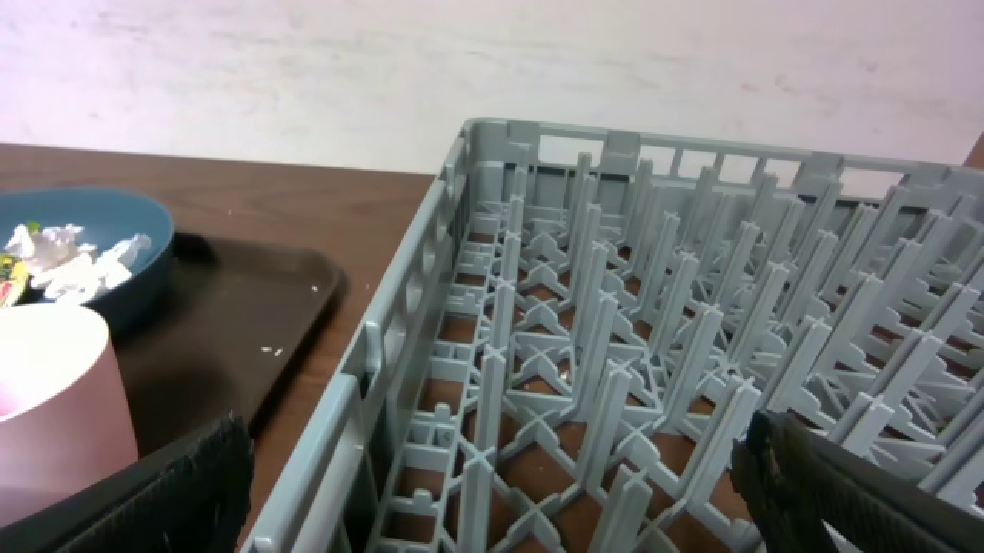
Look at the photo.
Input: What's the range from the camera to the brown tray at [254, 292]?
Output: 38.6cm
Input: How far are the fingers' ends from the dark blue plate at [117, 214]?
Output: 43.3cm
Input: How far should the end effector advance along its axis to be level with the cup?
Output: 7.9cm
Input: The gripper needs to line up with the cup; what side-to-side move does that take?
Output: left: 16.6cm
